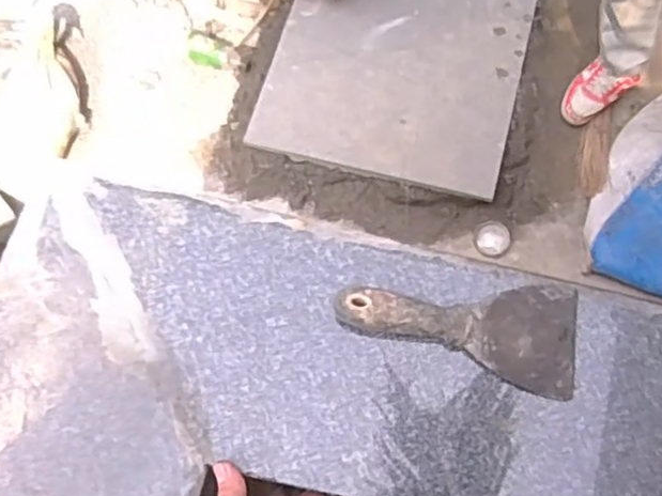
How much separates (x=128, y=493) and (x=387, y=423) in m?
0.198

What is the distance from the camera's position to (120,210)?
63.6cm

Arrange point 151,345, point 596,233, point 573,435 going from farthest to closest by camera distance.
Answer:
1. point 596,233
2. point 151,345
3. point 573,435

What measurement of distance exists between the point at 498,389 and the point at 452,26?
150.8 centimetres

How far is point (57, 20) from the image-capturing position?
1.868m

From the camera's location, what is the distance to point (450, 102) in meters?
1.722

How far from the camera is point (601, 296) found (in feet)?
1.850

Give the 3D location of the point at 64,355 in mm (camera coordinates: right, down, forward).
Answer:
(-202, 87, 594)

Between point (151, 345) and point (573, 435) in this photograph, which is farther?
point (151, 345)

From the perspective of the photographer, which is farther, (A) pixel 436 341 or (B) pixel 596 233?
(B) pixel 596 233

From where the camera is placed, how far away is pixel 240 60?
193.5cm

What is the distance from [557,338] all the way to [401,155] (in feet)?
3.879

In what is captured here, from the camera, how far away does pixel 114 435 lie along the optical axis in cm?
56.6

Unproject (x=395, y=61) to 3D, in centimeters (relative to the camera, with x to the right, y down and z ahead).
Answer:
(18.0, -47.9, 182.0)

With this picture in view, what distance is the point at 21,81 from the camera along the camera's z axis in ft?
6.063

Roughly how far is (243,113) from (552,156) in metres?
0.807

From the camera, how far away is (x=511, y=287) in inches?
22.57

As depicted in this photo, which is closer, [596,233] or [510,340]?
[510,340]

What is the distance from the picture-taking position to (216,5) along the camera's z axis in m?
2.007

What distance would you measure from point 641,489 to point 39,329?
1.623 ft

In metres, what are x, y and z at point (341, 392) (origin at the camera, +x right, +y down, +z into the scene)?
(0.013, 0.117, 0.560)

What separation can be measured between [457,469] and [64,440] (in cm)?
30.0

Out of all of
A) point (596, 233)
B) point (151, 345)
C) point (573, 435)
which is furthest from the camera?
point (596, 233)
